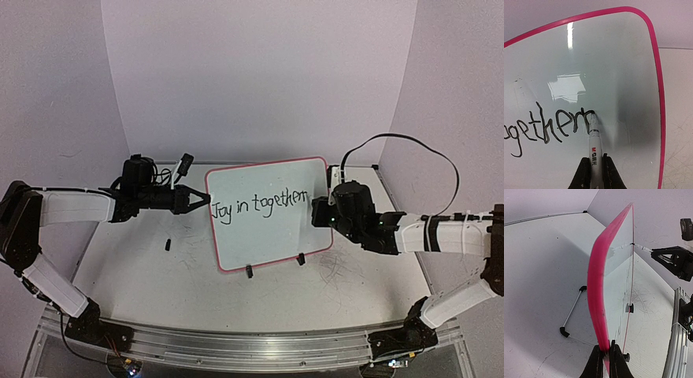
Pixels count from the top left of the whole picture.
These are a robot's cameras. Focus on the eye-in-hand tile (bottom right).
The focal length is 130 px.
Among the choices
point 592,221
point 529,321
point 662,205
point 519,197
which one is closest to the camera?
point 529,321

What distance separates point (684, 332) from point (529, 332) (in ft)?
1.907

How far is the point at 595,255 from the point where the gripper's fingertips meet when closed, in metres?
0.073

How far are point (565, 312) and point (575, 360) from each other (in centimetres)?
11.4

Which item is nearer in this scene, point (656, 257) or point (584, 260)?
point (656, 257)

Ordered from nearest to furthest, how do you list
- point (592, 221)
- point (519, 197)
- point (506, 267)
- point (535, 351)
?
point (535, 351), point (506, 267), point (519, 197), point (592, 221)

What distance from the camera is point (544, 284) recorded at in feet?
1.061

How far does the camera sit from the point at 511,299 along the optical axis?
0.834ft

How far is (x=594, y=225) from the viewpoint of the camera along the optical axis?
672 millimetres

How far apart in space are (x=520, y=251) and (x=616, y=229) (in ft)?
1.181

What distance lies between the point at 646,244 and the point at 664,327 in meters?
0.461

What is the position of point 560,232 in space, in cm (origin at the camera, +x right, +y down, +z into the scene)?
(-15.0, -19.9, 48.8)

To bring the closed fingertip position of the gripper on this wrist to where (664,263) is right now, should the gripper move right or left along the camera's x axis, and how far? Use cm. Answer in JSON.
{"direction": "right", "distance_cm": 15.4}

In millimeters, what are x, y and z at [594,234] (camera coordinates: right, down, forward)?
(-21, -229, 605)

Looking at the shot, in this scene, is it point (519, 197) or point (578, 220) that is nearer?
point (519, 197)

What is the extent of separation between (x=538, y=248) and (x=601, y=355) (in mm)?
388

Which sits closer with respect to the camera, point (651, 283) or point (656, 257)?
point (656, 257)

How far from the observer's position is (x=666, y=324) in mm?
466

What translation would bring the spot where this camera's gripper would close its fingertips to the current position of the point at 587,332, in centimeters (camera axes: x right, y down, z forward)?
(-3.3, 6.4, 20.8)

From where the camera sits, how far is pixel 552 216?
0.578 meters

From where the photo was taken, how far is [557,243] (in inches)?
17.31

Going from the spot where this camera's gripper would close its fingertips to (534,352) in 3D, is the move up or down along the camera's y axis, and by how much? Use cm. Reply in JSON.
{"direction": "down", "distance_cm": 8.4}

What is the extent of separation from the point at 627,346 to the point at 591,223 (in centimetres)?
60.5

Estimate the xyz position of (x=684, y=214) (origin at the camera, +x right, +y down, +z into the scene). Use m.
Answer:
(0.429, -0.350, 0.519)

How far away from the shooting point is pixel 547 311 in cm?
28.5

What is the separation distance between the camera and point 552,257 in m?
0.390

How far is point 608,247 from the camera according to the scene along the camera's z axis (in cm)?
6.1
